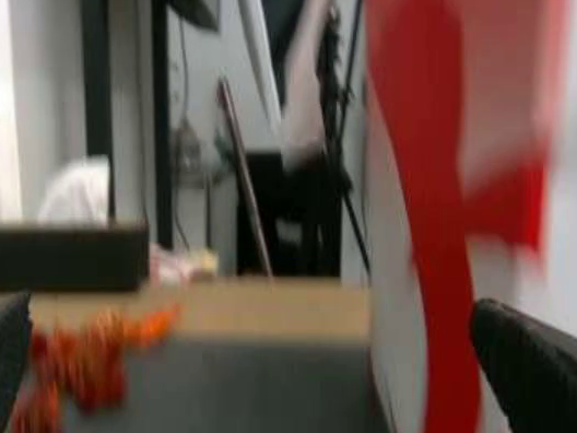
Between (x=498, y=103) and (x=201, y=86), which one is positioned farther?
(x=201, y=86)

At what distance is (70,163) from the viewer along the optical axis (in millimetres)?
1021

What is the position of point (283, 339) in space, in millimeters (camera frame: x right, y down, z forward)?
(-7, 101, 575)

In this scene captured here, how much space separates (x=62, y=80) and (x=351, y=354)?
2.439ft

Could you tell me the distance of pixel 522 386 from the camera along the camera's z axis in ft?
0.351

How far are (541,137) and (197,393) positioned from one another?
1.087 ft

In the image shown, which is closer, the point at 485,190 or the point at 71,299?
the point at 485,190

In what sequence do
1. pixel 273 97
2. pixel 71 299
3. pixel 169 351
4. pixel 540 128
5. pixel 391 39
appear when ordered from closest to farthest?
pixel 540 128 → pixel 391 39 → pixel 169 351 → pixel 71 299 → pixel 273 97

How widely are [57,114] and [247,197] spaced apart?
1.615 m

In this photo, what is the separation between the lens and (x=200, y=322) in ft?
2.035

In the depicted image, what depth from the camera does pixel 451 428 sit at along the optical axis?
237mm

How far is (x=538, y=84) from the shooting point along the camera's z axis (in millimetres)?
187

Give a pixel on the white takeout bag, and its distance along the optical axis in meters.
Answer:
(466, 178), 0.225 meters

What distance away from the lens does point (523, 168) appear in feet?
0.625

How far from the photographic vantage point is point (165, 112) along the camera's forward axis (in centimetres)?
141.4

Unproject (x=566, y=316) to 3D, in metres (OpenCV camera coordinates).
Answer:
(0.092, 0.026, 0.193)

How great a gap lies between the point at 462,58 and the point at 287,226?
243.4 centimetres

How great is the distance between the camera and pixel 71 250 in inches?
28.87
